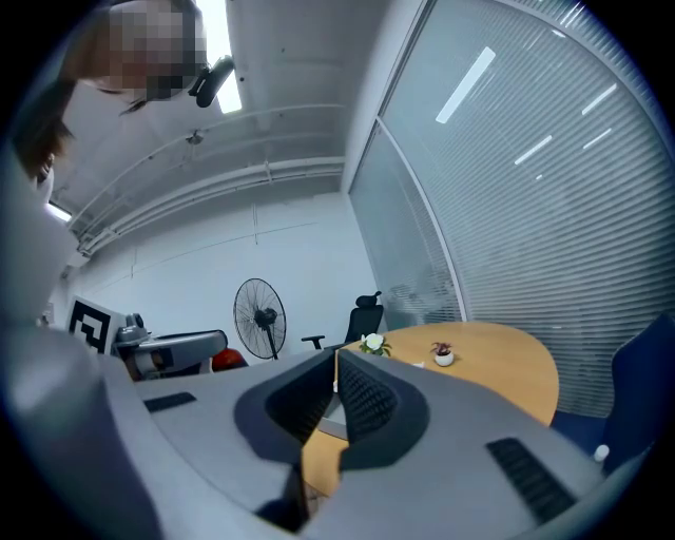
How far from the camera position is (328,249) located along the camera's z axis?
2.043 meters

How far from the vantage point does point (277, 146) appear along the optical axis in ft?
6.543

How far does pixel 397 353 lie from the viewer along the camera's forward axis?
2.196 feet

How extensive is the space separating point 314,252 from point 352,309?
2.820 ft

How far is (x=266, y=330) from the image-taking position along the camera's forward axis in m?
1.454

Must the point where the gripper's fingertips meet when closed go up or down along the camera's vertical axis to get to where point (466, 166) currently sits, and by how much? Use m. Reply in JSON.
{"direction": "up", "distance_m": 0.559}

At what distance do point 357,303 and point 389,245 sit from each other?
73.1 cm

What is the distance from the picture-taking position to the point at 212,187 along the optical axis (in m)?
1.551

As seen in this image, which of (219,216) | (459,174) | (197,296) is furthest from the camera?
(219,216)

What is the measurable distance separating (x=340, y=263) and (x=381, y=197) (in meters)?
0.955

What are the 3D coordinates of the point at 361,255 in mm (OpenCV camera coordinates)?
(268, -204, 2043)

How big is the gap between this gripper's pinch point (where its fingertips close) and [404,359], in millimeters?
652

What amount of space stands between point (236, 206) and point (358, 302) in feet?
7.269

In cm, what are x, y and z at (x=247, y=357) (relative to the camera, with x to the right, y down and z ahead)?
(-113.9, 104.5, 163.5)

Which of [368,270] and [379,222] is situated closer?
[379,222]

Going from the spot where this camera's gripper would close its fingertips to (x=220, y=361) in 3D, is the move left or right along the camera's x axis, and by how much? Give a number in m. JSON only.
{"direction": "left", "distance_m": 0.142}

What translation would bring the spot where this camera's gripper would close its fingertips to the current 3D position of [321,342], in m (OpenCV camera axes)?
(-0.226, 0.792, 1.684)

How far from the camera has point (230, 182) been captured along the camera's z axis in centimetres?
161.4

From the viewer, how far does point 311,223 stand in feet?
6.925

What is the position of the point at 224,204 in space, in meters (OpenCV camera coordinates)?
(-1.797, -1.041, 2.015)

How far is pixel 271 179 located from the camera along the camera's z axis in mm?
1767

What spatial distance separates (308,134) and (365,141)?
1150mm

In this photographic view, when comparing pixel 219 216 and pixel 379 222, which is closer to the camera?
pixel 379 222

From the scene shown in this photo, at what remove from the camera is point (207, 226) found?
6.234 feet

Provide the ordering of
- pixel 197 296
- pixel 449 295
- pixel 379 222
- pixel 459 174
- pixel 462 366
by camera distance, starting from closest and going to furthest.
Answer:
pixel 462 366
pixel 459 174
pixel 449 295
pixel 379 222
pixel 197 296

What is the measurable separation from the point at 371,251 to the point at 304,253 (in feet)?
2.787

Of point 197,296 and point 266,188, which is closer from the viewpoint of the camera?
point 197,296
